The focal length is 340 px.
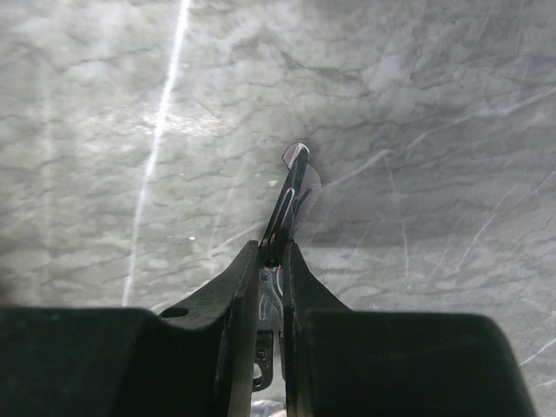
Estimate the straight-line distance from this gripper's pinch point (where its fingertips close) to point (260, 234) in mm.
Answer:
11

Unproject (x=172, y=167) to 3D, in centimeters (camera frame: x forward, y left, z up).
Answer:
(13.9, 4.6, 1.6)

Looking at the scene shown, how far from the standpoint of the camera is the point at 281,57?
115 mm

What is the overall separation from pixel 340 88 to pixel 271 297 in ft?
0.34

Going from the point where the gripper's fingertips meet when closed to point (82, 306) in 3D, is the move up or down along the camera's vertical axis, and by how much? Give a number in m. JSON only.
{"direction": "down", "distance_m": 0.037}

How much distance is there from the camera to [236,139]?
131 millimetres

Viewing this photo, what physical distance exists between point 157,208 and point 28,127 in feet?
0.19

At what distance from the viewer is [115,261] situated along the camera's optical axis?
16.8 centimetres

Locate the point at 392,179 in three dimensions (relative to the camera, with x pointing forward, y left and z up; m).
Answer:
(0.138, -0.044, 0.011)

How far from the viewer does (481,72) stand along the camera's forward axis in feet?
0.38

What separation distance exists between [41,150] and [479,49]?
0.17m

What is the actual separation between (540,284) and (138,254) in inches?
7.79

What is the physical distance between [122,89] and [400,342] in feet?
0.42

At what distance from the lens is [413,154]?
132 mm

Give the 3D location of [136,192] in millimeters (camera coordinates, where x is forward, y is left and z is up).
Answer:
(146, 64, 6)

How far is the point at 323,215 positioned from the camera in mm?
149

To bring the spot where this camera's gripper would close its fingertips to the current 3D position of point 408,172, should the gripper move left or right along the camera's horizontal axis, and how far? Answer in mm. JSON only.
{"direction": "right", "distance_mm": 55}

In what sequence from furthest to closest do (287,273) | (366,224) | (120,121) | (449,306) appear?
(449,306) → (366,224) → (120,121) → (287,273)

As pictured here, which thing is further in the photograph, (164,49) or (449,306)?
(449,306)

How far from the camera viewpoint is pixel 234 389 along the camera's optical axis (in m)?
0.08

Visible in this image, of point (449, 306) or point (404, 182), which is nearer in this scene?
point (404, 182)

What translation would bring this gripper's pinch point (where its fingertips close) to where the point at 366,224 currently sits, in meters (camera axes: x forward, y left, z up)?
(0.002, -0.041, 0.011)

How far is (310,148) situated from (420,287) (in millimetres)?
94

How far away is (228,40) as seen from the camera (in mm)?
113

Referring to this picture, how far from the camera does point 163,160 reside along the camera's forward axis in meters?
0.14

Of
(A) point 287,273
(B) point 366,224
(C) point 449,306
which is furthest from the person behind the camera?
(C) point 449,306
